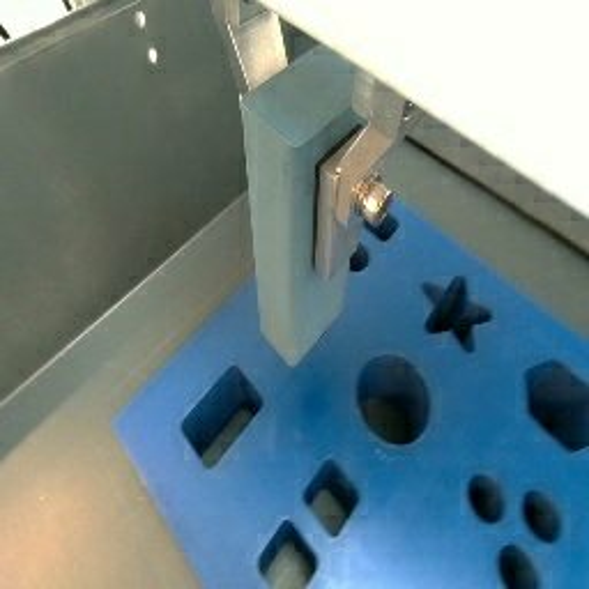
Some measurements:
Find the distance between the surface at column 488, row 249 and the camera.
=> approximately 32.3 cm
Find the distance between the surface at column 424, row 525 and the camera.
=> approximately 17.9 cm
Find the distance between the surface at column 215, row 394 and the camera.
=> approximately 22.0 cm
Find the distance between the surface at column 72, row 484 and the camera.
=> approximately 23.9 cm
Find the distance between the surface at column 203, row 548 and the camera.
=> approximately 17.7 cm
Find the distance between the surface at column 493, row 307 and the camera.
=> approximately 23.6 cm
